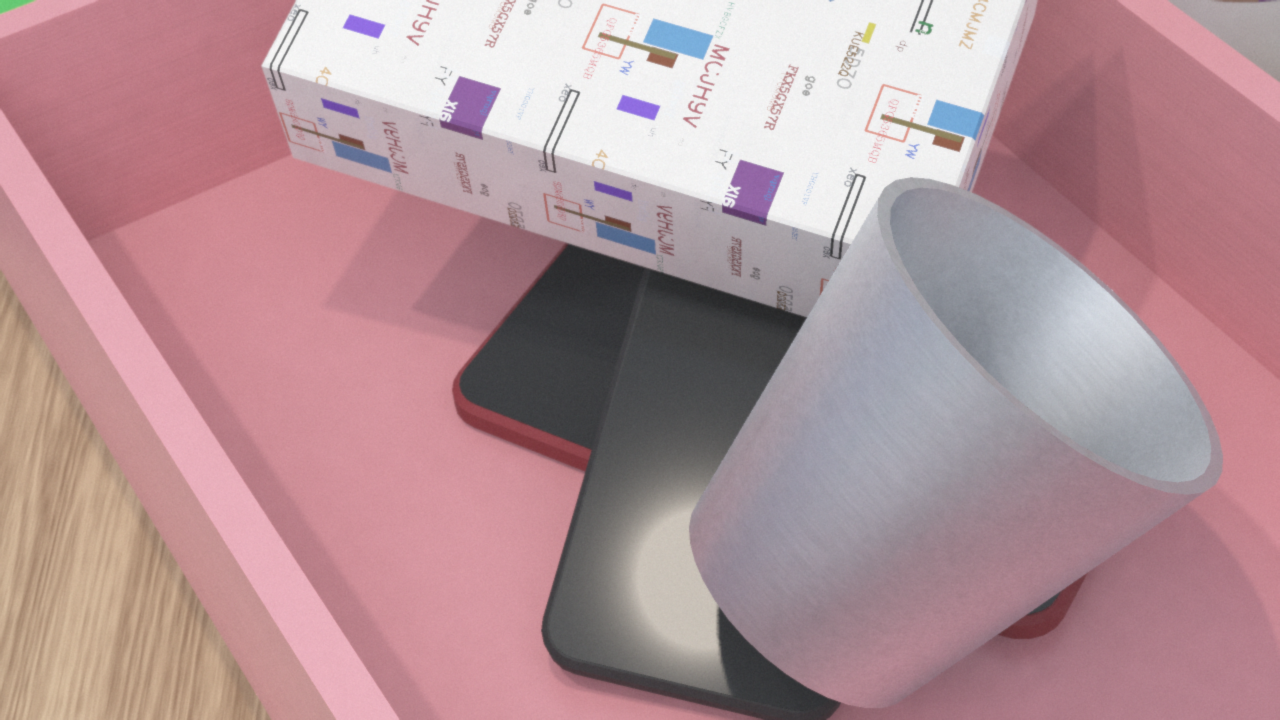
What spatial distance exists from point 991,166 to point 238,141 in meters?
0.208

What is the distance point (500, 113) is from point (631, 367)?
68mm

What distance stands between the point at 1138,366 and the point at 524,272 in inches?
7.42

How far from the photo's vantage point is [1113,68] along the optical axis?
0.539 m

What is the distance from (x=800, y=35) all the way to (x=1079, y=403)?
0.338 feet

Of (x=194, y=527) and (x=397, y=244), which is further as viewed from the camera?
(x=397, y=244)

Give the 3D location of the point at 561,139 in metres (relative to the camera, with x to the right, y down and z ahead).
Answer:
(-0.017, -0.048, 0.472)

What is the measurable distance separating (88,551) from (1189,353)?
0.275 metres

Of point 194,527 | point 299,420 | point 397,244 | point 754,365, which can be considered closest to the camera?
point 194,527

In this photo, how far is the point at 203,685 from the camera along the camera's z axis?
1.621 ft

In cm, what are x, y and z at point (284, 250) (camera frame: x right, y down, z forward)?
(-9.6, -3.0, 58.9)

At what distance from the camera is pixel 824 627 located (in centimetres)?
41.8

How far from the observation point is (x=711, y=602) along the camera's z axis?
47.8cm

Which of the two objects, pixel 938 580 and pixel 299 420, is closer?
pixel 938 580

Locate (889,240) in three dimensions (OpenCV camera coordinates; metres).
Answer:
(0.046, -0.022, 0.400)

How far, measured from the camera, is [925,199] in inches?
17.09

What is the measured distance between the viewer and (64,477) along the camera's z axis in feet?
1.775

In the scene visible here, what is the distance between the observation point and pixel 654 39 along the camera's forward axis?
19.02 inches

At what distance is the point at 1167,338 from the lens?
0.546m

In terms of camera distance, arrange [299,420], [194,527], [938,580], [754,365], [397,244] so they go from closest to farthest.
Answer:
[938,580] < [194,527] < [754,365] < [299,420] < [397,244]

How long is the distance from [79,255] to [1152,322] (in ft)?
0.864

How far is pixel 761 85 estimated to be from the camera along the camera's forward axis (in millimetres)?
477
